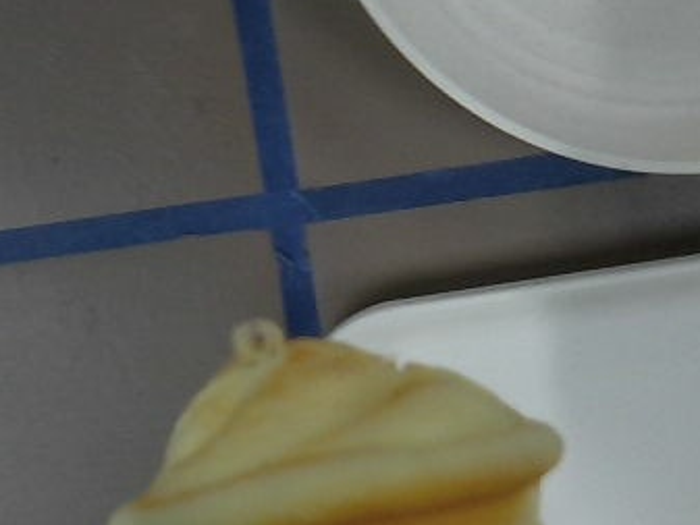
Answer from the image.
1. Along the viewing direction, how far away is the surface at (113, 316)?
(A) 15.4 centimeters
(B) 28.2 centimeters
B
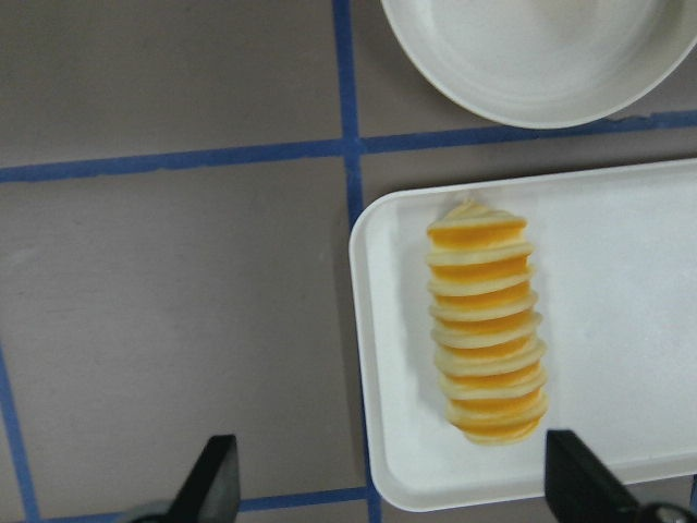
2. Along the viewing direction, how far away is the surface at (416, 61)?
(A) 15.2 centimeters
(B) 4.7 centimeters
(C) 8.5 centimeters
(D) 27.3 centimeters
D
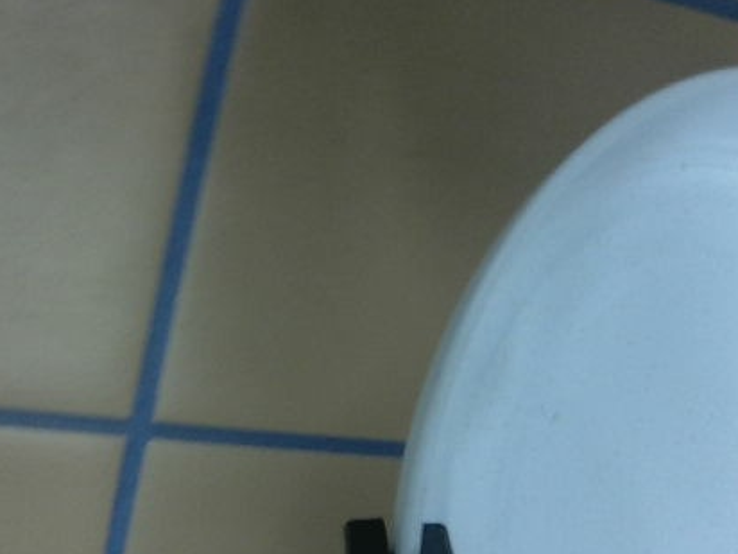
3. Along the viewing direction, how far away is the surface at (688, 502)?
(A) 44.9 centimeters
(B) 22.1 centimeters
B
